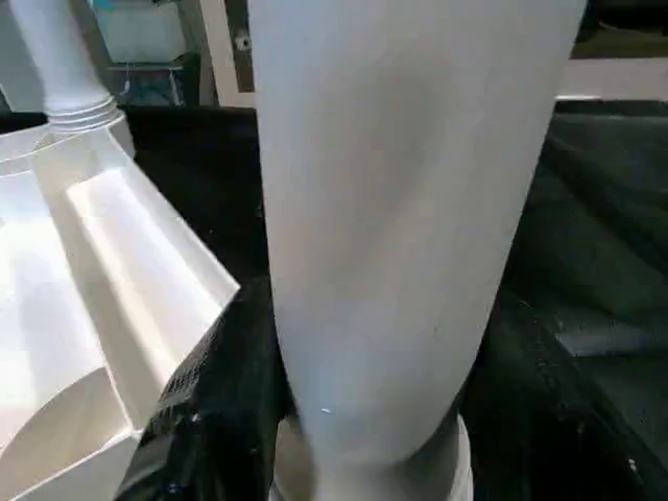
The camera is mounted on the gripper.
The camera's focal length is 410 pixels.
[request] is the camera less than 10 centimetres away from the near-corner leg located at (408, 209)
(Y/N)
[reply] Y
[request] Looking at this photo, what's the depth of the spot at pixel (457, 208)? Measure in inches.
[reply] 2.1 inches
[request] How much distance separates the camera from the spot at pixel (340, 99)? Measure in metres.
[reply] 0.049 metres
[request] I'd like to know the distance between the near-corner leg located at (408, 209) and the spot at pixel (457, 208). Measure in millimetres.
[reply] 7 millimetres
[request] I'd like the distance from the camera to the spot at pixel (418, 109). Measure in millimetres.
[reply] 48 millimetres
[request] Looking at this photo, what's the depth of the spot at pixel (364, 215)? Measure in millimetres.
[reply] 55 millimetres
